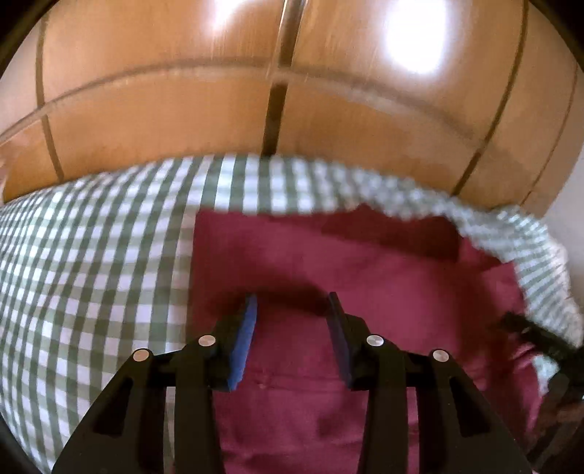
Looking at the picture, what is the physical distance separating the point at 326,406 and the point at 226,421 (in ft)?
0.194

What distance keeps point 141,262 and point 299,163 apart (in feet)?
0.653

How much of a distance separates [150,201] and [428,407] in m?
0.254

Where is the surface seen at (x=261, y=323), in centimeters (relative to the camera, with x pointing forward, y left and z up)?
(12.8, 1.7, -4.5)

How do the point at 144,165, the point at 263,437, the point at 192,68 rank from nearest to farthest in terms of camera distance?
the point at 263,437 < the point at 192,68 < the point at 144,165

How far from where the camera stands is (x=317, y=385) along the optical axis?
116 mm

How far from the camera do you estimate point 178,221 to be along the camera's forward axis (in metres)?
0.180

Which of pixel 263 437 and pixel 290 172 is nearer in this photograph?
pixel 263 437

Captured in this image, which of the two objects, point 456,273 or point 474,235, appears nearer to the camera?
point 456,273

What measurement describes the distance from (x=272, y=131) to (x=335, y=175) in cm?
9.3

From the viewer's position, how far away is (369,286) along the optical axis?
15.4 cm

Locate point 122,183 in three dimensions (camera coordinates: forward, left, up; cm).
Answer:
(20.5, 19.9, 7.5)

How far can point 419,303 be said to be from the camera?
0.155 m

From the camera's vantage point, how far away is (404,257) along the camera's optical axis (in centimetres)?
17.7

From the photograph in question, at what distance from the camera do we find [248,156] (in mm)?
252

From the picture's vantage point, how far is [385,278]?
16.0 cm

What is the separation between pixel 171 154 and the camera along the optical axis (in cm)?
24.1

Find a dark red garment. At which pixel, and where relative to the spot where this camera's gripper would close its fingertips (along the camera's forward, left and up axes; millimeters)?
(365, 277), offset (27, -54, 13)

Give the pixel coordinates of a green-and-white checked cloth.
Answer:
(91, 263)
